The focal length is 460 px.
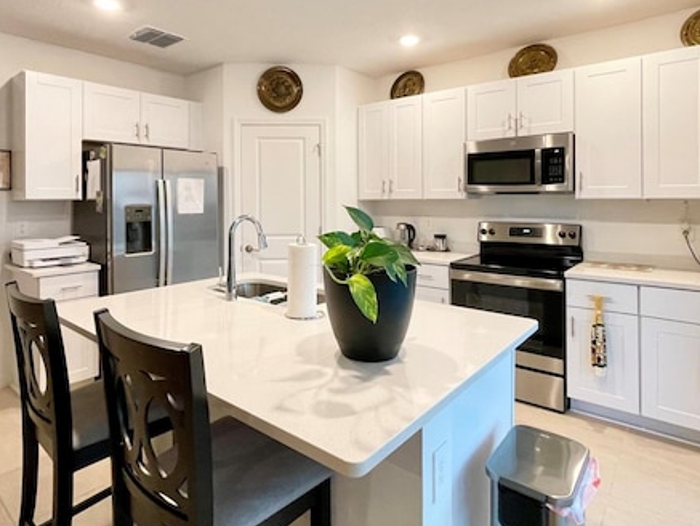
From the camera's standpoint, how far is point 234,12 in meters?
2.77

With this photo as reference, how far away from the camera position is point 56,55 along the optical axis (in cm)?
331

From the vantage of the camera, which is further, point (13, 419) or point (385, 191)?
point (385, 191)

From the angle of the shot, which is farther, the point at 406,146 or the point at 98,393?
the point at 406,146

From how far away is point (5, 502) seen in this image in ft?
6.85

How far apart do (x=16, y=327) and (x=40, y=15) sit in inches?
92.5

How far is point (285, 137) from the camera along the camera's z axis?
3928mm

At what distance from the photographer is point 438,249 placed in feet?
13.2

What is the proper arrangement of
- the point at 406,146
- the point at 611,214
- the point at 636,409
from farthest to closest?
the point at 406,146 → the point at 611,214 → the point at 636,409

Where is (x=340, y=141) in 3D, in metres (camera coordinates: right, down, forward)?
(-0.09, -1.08, 3.97)

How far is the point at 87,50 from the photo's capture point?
11.3ft

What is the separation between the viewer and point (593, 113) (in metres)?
2.97

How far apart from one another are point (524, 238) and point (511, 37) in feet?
4.91

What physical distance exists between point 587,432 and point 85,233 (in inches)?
143

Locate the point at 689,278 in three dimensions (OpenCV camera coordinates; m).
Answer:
(1.91, 0.07, 2.68)

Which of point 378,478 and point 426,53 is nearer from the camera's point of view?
point 378,478

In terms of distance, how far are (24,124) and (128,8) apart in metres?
1.09

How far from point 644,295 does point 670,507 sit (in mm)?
1046

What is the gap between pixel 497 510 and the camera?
1.42m

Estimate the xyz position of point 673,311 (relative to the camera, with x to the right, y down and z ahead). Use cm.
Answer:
(174, 25, 258)

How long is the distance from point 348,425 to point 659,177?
276 cm

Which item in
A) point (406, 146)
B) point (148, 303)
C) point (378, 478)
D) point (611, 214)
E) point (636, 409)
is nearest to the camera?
point (378, 478)

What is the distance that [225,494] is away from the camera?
3.78ft
